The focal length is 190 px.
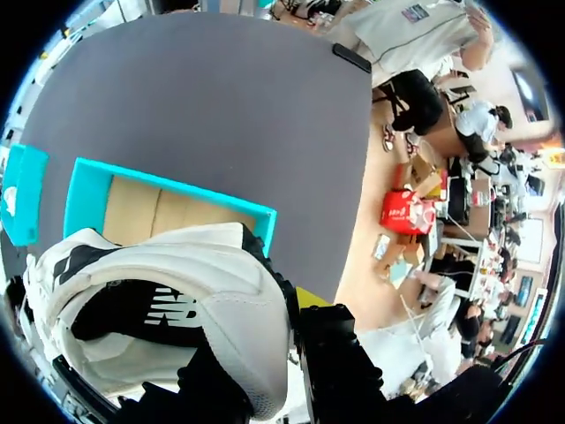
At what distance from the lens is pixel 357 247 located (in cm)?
131.3

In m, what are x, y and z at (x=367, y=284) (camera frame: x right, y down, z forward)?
(0.719, 0.569, 1.359)

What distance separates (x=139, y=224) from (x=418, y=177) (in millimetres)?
1651

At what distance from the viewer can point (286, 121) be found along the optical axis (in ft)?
1.293

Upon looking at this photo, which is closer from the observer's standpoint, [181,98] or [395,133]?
[181,98]

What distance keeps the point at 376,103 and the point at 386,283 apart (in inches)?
66.12

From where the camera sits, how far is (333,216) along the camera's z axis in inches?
16.81

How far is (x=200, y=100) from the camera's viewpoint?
34.2cm

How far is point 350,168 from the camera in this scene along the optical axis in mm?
438

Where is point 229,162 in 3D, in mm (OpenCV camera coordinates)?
(-107, -112, 365)

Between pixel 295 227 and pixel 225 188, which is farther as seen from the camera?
pixel 295 227

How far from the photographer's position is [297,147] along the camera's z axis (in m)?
0.402

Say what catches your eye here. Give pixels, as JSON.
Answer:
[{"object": "open box", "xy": [83, 190]}, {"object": "shoe", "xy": [177, 292]}]

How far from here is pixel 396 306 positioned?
149.6 cm

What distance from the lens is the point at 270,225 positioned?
24.7cm

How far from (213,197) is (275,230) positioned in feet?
0.621

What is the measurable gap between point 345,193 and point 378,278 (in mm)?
1312
